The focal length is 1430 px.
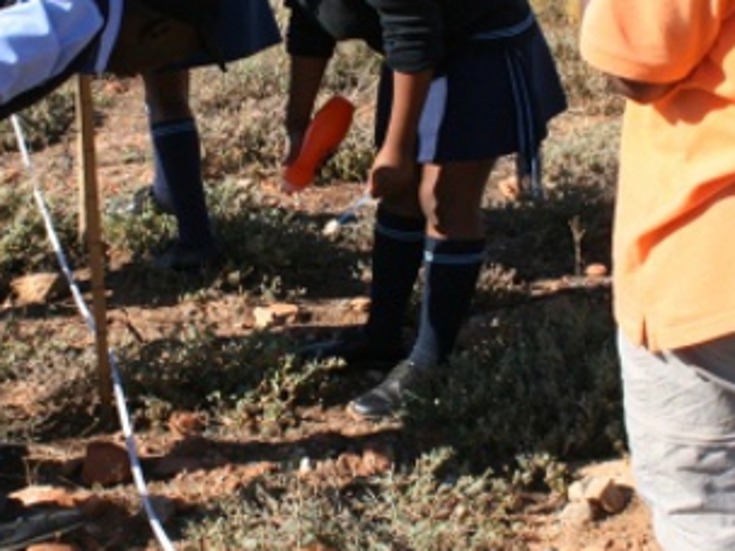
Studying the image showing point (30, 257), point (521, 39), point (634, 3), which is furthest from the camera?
point (30, 257)

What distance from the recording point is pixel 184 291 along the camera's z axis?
4776 millimetres

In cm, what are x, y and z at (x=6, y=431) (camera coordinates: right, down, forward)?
(-99, 43, 390)

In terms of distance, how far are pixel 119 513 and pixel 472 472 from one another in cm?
89

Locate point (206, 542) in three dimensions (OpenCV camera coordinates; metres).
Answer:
(-0.37, 0.61, 3.32)

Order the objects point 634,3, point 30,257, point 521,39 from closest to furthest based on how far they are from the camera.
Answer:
point 634,3 < point 521,39 < point 30,257

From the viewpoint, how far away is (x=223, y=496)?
141 inches

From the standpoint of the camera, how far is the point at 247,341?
4.25 metres

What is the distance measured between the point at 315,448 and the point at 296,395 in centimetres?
29

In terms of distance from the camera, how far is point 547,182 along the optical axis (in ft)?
18.3

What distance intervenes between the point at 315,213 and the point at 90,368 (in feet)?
5.22

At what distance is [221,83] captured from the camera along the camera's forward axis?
7.04 meters

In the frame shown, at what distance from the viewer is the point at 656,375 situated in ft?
7.07

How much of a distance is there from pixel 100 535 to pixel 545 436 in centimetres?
116

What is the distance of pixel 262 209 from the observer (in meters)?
5.24

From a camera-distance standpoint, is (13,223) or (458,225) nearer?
(458,225)

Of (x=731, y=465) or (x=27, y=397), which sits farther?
(x=27, y=397)

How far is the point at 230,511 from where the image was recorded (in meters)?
3.42

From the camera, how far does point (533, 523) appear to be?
3.45m

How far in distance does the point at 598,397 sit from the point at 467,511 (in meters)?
0.57

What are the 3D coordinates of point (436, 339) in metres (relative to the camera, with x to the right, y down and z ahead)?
(0.19, 0.18, 4.04)

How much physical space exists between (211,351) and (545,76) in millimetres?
1236

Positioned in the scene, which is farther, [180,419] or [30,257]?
[30,257]
